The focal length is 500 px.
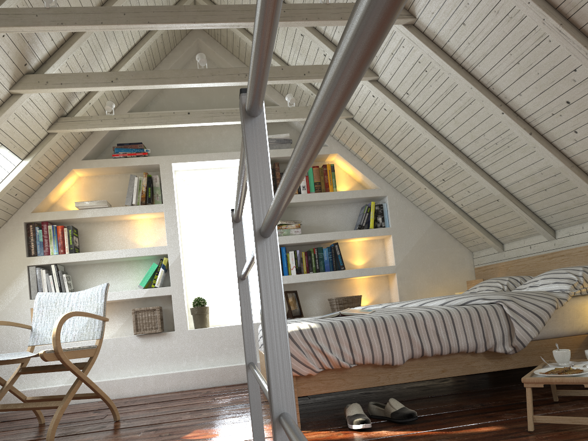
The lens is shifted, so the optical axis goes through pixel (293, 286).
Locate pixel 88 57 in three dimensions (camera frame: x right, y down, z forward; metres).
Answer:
(-1.29, -1.44, 3.16)

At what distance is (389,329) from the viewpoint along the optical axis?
222 centimetres

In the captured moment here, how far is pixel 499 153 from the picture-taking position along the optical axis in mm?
2935

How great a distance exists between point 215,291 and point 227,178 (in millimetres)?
972

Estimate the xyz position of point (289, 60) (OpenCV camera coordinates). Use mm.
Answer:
(-35, -1614, 3604)

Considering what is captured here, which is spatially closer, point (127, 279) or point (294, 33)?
point (294, 33)

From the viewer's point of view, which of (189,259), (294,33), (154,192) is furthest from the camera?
(189,259)

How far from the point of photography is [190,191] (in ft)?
14.1

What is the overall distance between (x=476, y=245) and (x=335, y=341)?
2.42m

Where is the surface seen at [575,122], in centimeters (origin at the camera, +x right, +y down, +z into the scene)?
(132, -77, 237)

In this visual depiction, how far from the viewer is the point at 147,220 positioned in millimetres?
4137

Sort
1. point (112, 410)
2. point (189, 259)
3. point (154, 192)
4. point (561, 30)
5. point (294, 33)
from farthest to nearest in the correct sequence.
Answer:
1. point (189, 259)
2. point (154, 192)
3. point (294, 33)
4. point (112, 410)
5. point (561, 30)

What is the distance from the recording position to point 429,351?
7.36 feet

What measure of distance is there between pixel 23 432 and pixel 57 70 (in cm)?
210

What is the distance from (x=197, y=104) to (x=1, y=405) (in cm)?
278

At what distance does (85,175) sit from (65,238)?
57cm

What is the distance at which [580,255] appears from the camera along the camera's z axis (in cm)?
287

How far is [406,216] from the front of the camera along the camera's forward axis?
424cm

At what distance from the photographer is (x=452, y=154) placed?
318 centimetres

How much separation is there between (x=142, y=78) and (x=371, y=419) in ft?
7.33

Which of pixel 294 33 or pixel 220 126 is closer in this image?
pixel 294 33

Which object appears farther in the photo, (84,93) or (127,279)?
(127,279)

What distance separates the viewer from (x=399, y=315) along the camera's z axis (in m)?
2.26
